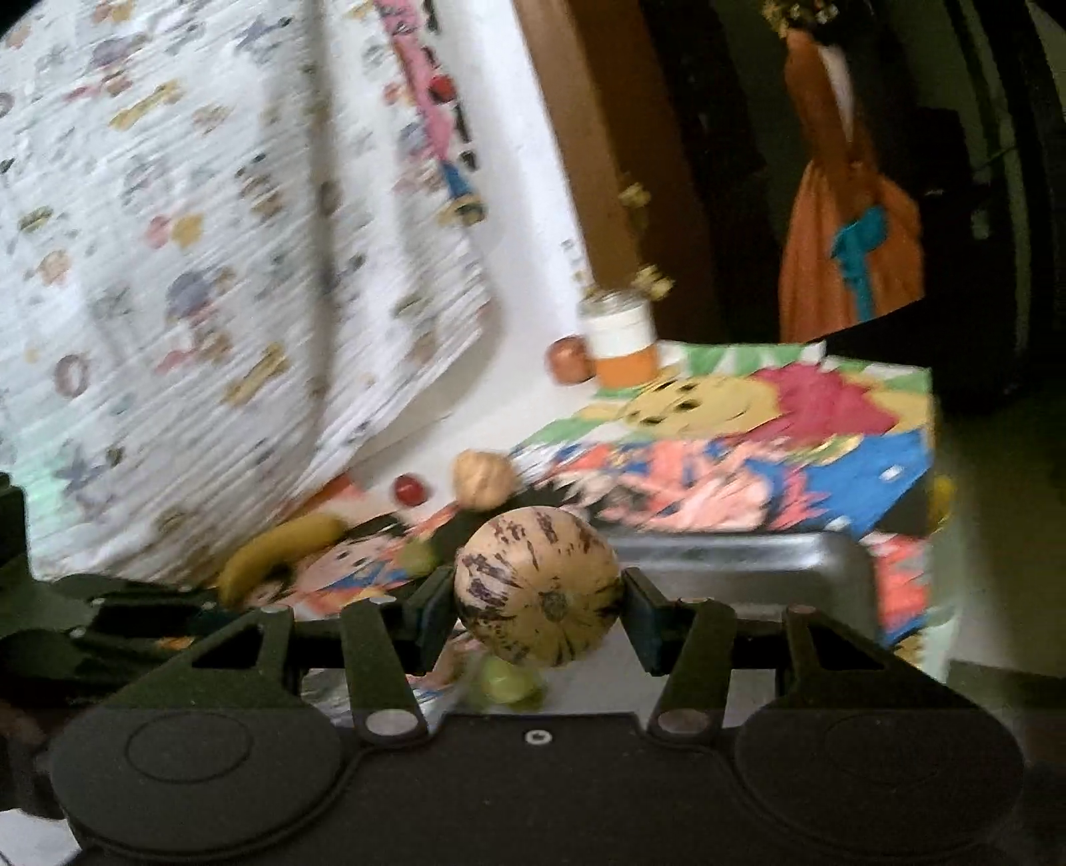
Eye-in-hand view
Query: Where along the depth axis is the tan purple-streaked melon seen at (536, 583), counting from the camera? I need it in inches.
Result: 4.7 inches
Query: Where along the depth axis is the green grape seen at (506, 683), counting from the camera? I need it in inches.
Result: 8.8 inches
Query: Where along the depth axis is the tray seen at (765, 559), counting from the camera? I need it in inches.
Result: 10.1 inches
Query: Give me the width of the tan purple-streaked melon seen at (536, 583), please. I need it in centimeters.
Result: 4.3 centimeters
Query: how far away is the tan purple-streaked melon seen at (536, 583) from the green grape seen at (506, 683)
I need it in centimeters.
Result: 13.1 centimeters
